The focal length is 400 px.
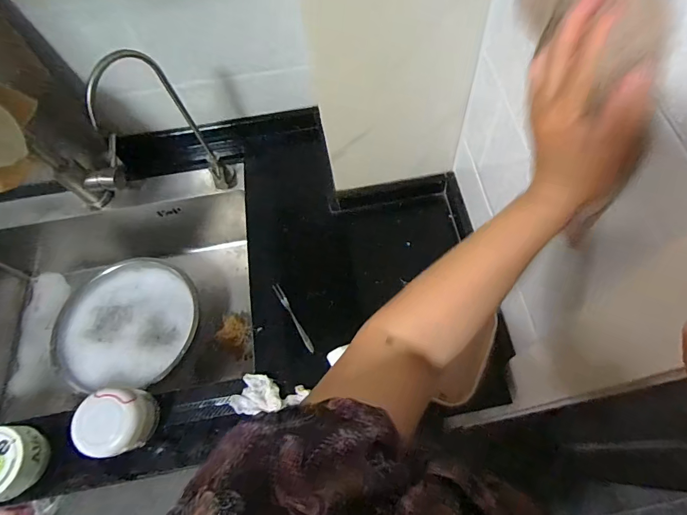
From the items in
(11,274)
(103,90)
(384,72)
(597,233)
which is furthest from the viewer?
(11,274)

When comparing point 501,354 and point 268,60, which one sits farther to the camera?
point 268,60

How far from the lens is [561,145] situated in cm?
26.5

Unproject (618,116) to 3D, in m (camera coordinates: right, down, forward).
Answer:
(0.175, -0.089, 0.236)

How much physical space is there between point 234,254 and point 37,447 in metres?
0.48

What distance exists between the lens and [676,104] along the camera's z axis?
218 millimetres

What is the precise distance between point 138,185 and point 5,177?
0.745ft

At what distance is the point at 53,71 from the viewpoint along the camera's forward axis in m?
0.65

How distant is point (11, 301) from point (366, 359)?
100.0cm

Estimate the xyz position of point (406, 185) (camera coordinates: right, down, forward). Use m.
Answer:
(0.118, -0.131, 0.717)

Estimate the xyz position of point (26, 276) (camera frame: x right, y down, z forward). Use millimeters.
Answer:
(-711, 43, 966)

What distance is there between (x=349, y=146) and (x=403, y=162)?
0.332 ft

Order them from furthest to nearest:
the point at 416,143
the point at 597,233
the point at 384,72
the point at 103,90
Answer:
1. the point at 103,90
2. the point at 416,143
3. the point at 384,72
4. the point at 597,233

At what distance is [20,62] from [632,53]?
744 mm

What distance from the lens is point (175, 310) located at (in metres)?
0.80

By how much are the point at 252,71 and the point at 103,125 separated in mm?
275

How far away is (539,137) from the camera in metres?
0.28

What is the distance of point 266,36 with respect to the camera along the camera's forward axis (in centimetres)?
70.9

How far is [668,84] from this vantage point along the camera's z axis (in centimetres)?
22.1

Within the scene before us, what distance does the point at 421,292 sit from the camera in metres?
0.34

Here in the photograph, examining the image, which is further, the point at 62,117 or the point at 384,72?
the point at 62,117

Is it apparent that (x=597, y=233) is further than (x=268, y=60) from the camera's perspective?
No

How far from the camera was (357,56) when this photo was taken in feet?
1.69
